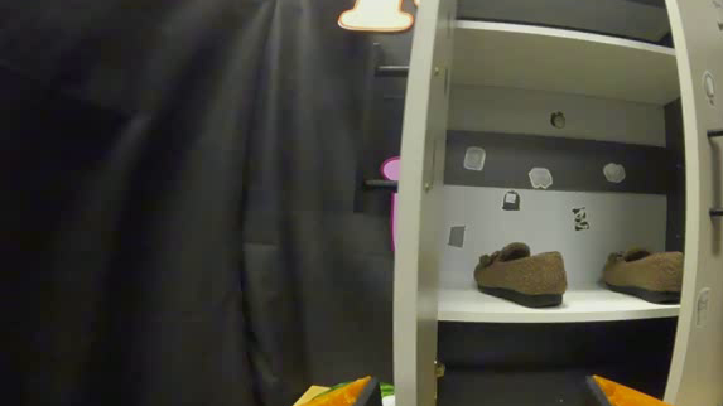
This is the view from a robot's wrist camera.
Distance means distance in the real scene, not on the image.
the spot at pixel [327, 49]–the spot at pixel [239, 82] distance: 22.8 centimeters
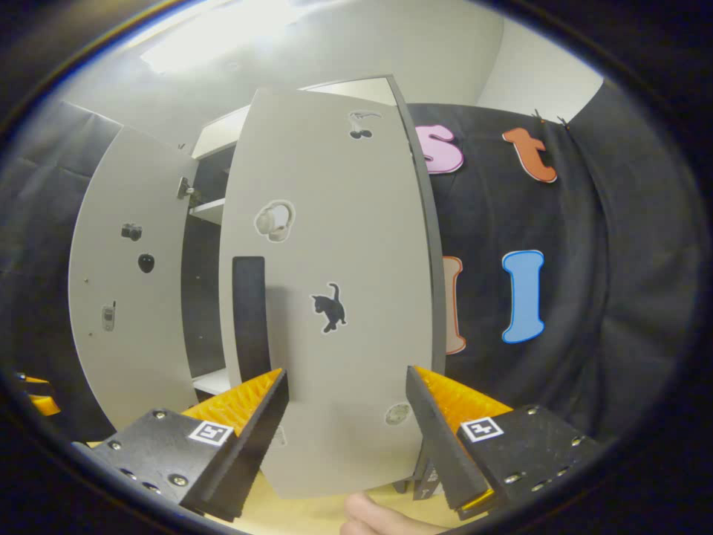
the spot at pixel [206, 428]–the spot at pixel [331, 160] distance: 32.4 centimeters
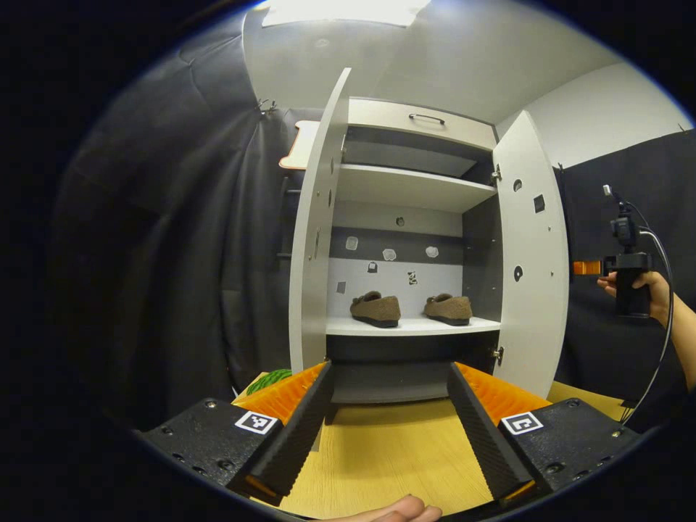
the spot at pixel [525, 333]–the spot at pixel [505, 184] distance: 43.7 centimeters
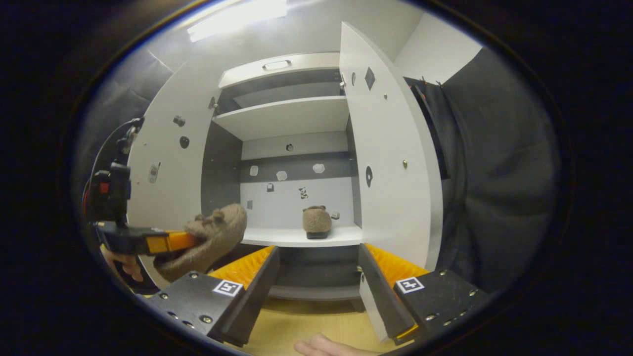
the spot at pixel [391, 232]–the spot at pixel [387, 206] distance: 4.0 centimeters
